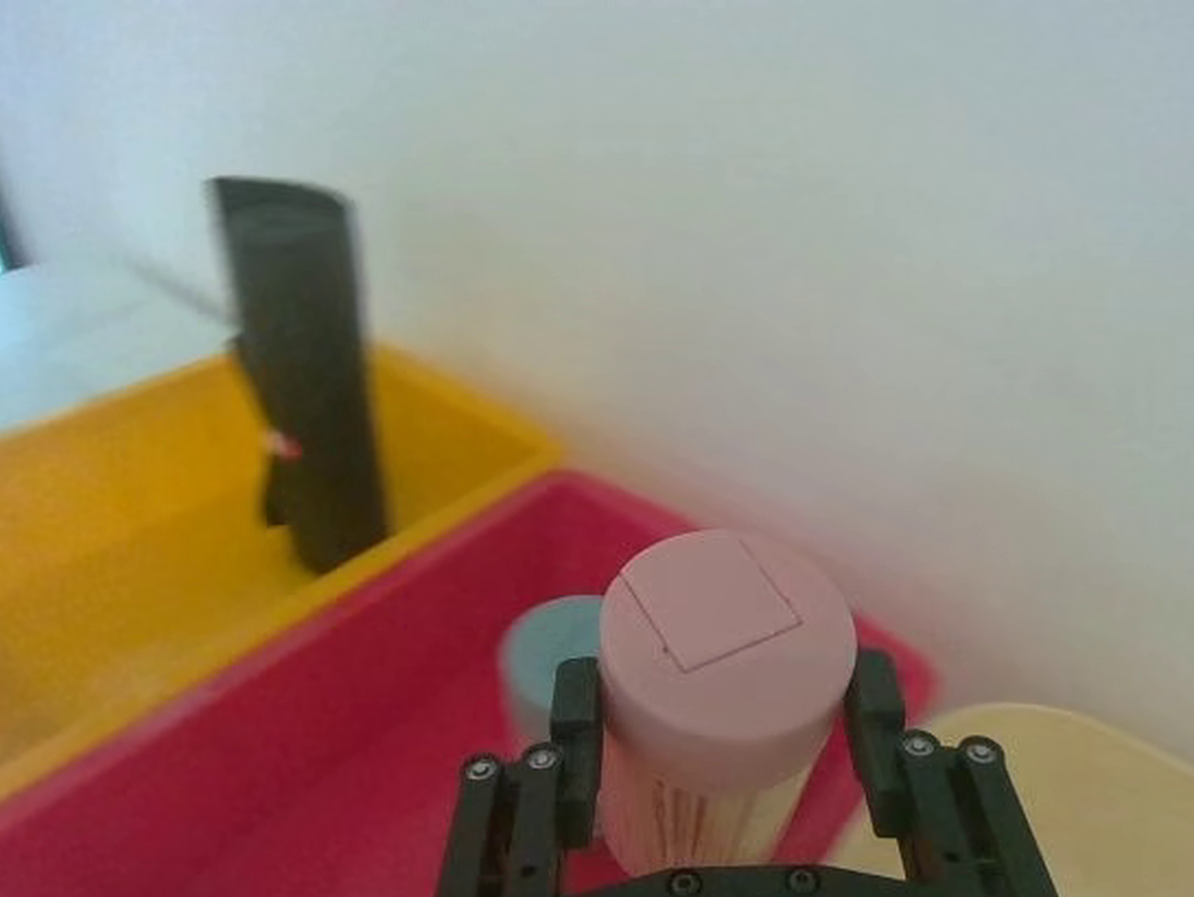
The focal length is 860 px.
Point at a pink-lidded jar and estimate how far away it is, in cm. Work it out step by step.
Location: (727, 639)
Edge pixels: (607, 703), (841, 699)
Size in the image = √((841 - 607)² + (703 - 699)²) = 234 px
True size ≈ 4.4 cm
Depth = focal length · true size / size in the image = 860 · 4.4 / 234 = 16.2 cm
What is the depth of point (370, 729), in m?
0.315
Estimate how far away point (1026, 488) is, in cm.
28.5
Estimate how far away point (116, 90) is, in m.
0.517
